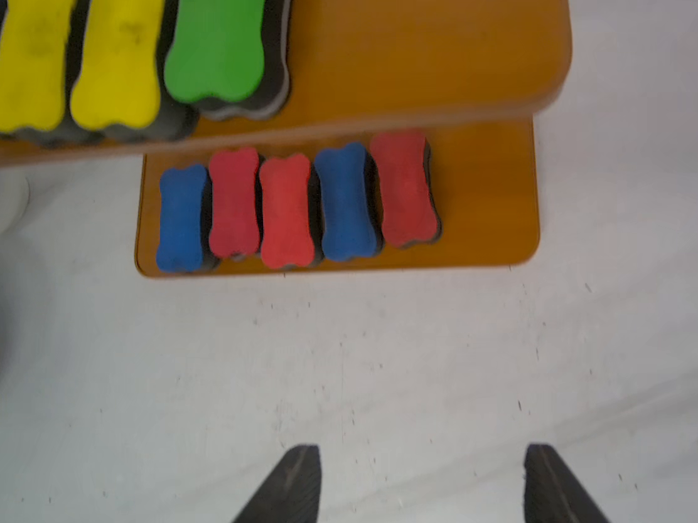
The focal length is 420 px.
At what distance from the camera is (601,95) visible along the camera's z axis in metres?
0.253

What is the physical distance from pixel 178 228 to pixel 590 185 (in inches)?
11.00

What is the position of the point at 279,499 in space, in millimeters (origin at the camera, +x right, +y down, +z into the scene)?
(-11, 39, 82)

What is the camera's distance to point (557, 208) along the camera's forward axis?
10.11 inches

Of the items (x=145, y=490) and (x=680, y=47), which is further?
(x=145, y=490)

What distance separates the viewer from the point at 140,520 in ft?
1.097

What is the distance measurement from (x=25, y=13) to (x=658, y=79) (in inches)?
13.29

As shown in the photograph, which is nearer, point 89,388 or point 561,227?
point 561,227

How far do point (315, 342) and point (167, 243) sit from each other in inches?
4.73

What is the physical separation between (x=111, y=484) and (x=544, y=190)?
36.0 cm

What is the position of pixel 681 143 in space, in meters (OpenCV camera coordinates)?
(0.213, -0.070, 0.234)

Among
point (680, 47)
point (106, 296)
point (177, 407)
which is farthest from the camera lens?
point (106, 296)

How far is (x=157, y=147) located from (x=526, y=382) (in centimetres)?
23.2

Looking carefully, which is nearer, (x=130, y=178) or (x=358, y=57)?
(x=358, y=57)

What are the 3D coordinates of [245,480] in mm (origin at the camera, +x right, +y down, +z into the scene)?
(-66, 136, 312)

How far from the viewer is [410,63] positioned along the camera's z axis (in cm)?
14.9

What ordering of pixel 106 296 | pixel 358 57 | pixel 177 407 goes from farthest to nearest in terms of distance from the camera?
pixel 106 296, pixel 177 407, pixel 358 57

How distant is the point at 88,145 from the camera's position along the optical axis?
195 millimetres

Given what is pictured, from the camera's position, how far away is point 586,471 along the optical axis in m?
0.238

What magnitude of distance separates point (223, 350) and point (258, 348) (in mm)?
28

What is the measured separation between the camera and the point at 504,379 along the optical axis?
0.851ft

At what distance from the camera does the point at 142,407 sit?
0.345 metres

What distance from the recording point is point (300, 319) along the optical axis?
1.020 feet
